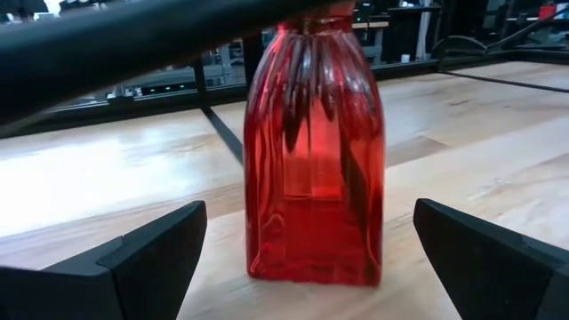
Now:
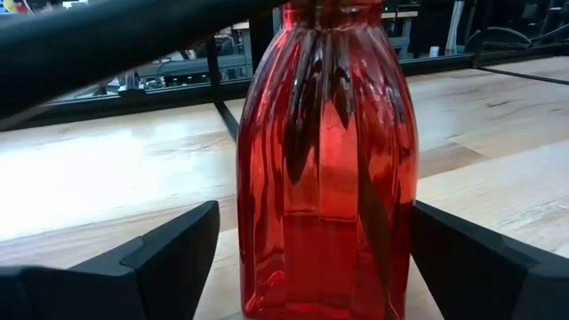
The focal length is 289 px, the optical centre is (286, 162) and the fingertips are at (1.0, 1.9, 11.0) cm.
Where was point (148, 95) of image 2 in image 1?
[136, 102]
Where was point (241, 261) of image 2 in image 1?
[247, 233]
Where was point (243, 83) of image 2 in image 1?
[228, 89]
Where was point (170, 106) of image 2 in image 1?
[158, 112]
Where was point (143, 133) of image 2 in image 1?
[135, 137]
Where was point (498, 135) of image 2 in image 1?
[459, 128]
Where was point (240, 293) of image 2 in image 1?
[246, 259]
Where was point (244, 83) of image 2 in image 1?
[230, 89]
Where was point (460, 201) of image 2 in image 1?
[429, 181]
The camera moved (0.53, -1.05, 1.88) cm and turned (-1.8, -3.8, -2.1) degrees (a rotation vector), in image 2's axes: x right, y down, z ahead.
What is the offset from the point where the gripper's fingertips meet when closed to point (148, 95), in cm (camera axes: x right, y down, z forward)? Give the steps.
In image 1: (136, 102)
Lens distortion: small
With the camera's turn undone = (136, 102) rotated by (1.8, 3.8, 2.1) degrees = (161, 89)
Parallax in x = 161 − 148 = 13 px
Pixels from centre = 161 − 286 = -125 px
Depth = (focal length × move right − pixels from centre × move ahead) / parallax = (289 × 0.53 − (-125) × 1.88) / 13 = (153.17 − (-235)) / 13 = 388.17 / 13 = 29.9 cm
Right of the camera ≈ -14.4 cm
Down from the camera ≈ -7.0 cm
From the fingertips = (right, down, depth) − fingertips = (-14.4, -7.0, 29.9) − (1.0, 1.9, 11.0) = (-15.4, -8.9, 18.9) cm
If I closed now, would that point be between the fingertips? no
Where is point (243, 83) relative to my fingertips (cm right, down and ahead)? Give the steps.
In image 1: (228, 89)
Lens distortion: small
With the camera's turn undone = (228, 89) rotated by (1.8, 3.8, 2.1) degrees = (250, 78)
Parallax in x = 250 − 243 = 7 px, too small to triangulate
Depth by eye ≈ 33.6 cm
Right of the camera = (x − centre x) × depth / focal length = (243 − 286) × 33.6 / 289 = -5.0 cm
Down from the camera = (y − centre y) × depth / focal length = (83 − 162) × 33.6 / 289 = -9.2 cm
From the fingertips = (right, down, depth) − fingertips = (-5.0, -9.2, 33.6) − (1.0, 1.9, 11.0) = (-6.0, -11.1, 22.6) cm
If I closed now, would that point be between the fingertips? no
